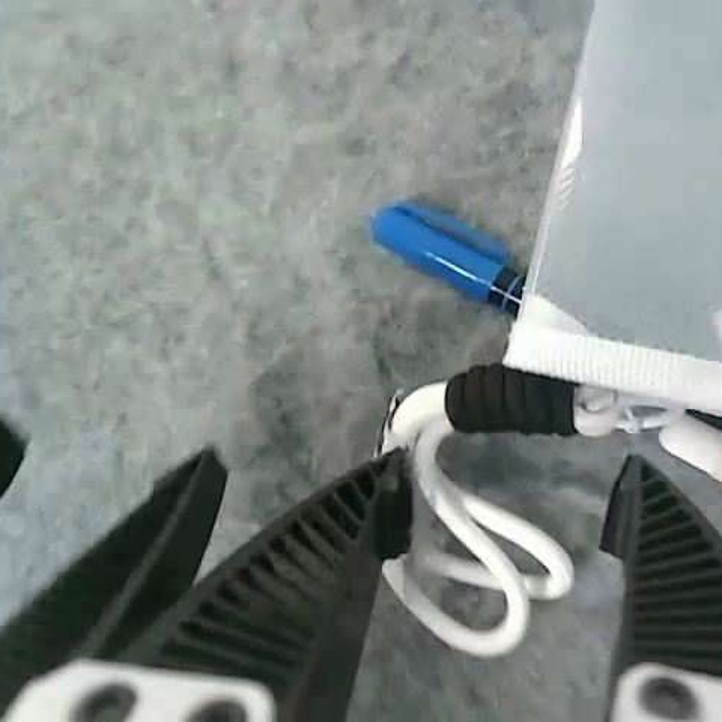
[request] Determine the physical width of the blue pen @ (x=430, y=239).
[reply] ~1.7 cm
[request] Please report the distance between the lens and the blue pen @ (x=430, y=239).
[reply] ~18.9 cm
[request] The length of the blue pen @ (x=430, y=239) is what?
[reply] ~4.8 cm
